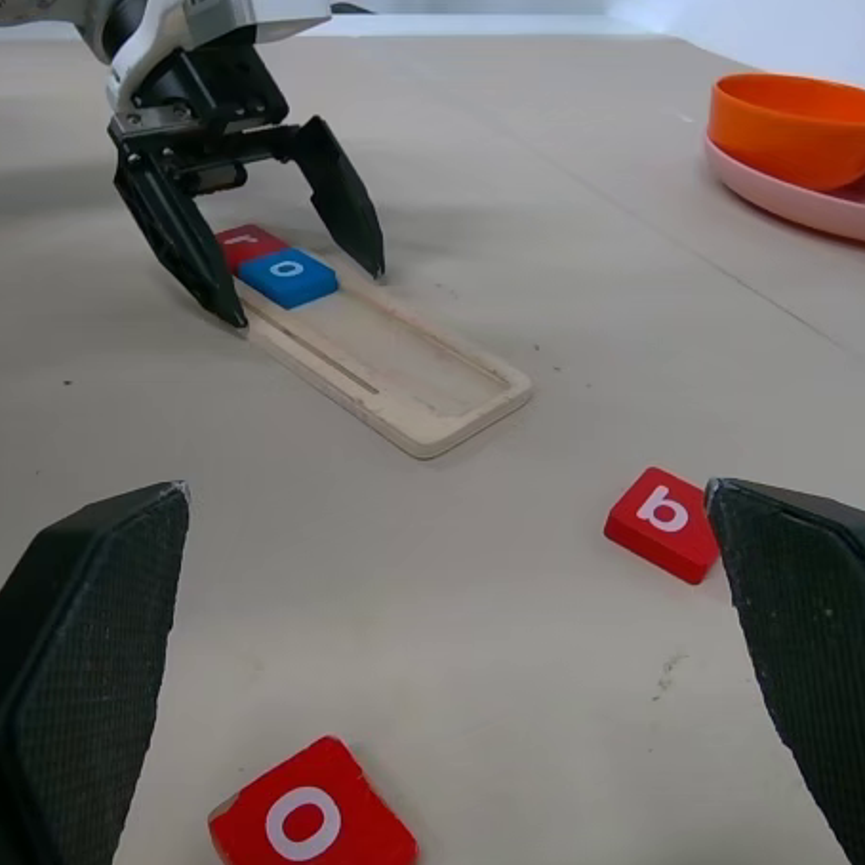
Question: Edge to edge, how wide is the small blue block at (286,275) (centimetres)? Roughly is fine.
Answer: 3 centimetres wide.

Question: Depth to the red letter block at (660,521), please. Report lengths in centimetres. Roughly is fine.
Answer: Roughly 21 centimetres.

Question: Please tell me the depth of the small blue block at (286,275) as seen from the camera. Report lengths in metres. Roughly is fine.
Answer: 0.31 metres from the camera.

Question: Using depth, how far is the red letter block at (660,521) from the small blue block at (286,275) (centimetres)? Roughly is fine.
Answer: 18 centimetres or so.

